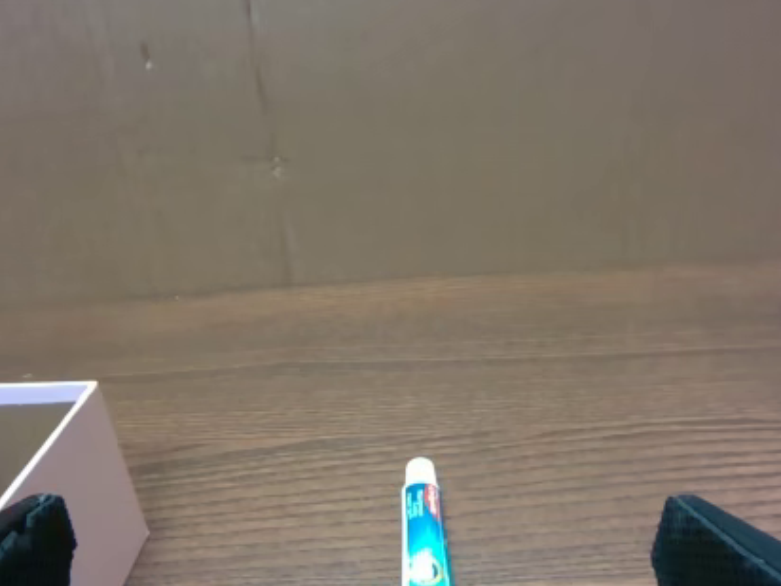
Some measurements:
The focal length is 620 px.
If the camera panned left, would the box located at (16, 440)'s distance from the centre of the view grow?
[1] yes
[2] no
[2]
If this photo were mirrored left to right, would the part of the box located at (16, 440) end up on the right half?
[1] yes
[2] no
[1]
